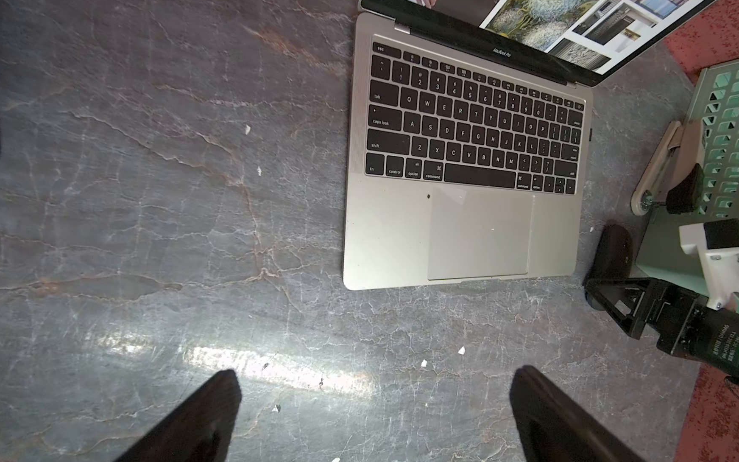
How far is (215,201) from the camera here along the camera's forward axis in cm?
20.9

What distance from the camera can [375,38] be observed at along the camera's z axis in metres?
0.231

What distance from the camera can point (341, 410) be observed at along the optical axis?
10.56 inches

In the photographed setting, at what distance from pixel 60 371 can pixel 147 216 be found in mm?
104

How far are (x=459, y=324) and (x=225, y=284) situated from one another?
0.760ft

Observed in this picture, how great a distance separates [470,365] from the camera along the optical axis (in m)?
0.322

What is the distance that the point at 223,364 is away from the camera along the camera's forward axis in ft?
0.740

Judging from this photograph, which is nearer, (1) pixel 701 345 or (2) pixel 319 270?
(2) pixel 319 270

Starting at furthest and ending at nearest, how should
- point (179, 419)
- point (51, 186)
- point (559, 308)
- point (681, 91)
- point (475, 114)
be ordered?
point (681, 91)
point (559, 308)
point (475, 114)
point (51, 186)
point (179, 419)

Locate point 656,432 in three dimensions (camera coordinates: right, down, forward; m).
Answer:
(0.513, 0.336, 0.510)

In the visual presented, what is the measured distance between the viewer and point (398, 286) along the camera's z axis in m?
0.267

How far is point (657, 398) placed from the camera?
0.499m

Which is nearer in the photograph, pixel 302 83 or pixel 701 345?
pixel 302 83

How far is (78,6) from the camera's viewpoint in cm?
17.0

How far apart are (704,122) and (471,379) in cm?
50.6

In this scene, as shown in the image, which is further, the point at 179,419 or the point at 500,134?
the point at 500,134

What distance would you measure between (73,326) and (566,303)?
48.7 centimetres

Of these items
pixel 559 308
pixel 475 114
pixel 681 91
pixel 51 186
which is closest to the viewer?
pixel 51 186

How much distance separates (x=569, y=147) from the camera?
330 mm

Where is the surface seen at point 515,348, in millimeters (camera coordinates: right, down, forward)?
(177, 133, 347)

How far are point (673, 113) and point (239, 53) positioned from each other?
0.602 m

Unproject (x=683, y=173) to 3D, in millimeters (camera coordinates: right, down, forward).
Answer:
(425, -73, 373)

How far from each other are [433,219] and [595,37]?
0.748ft
